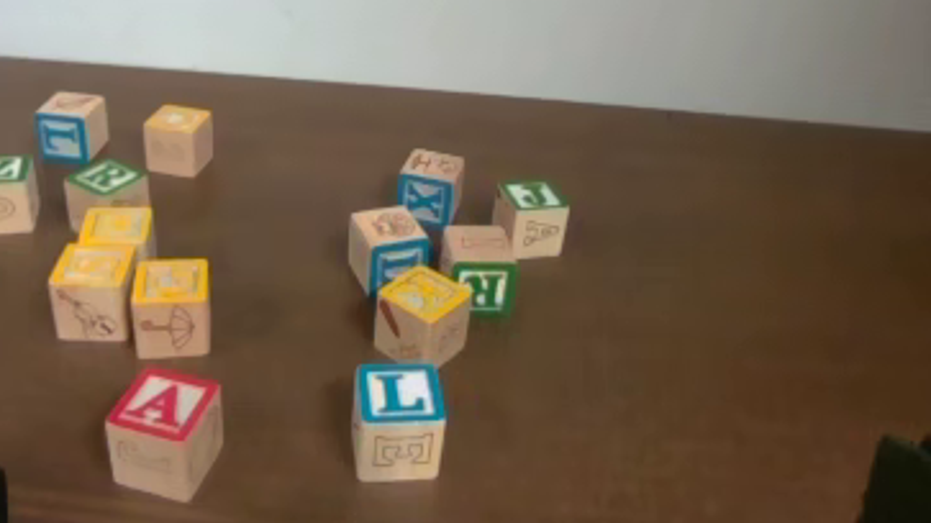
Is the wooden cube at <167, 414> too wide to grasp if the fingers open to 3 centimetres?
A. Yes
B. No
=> A
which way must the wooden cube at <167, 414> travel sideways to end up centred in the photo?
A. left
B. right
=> B
